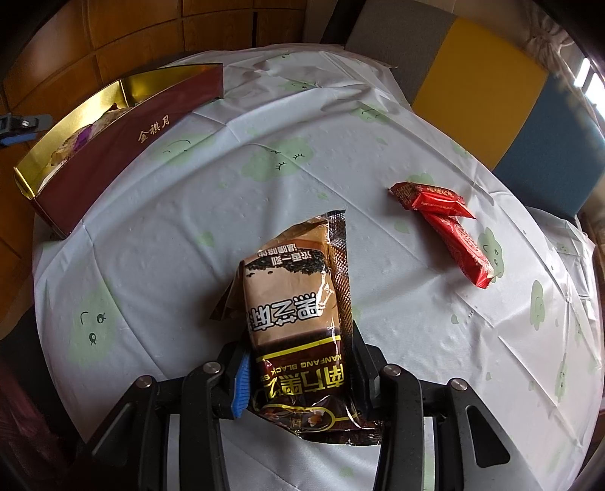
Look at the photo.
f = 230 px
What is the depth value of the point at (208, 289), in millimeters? Around 125 millimeters.
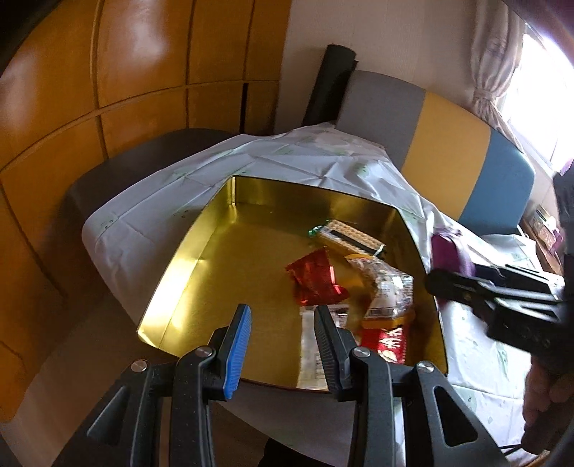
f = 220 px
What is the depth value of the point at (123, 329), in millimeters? Around 690 millimeters.
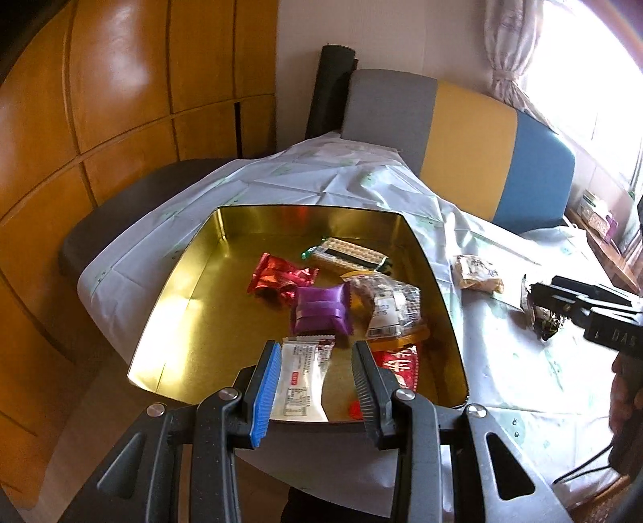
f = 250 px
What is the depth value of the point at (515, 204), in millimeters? Around 769 millimeters.
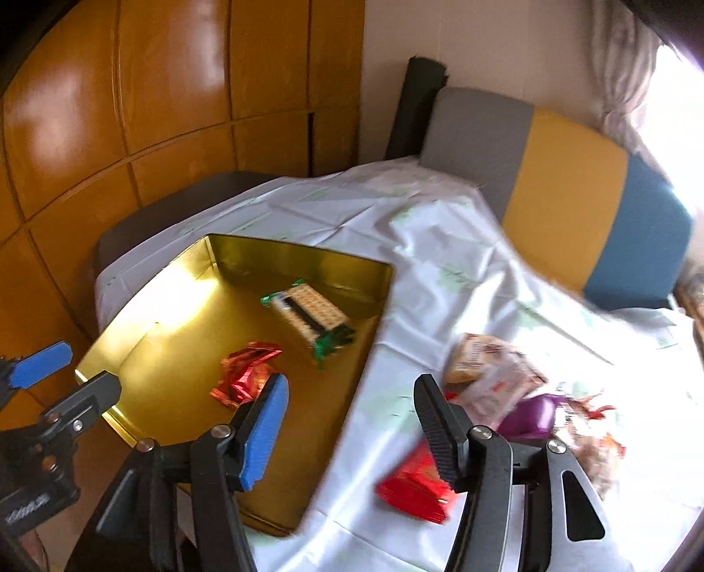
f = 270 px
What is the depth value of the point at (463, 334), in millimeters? Around 283 millimeters.
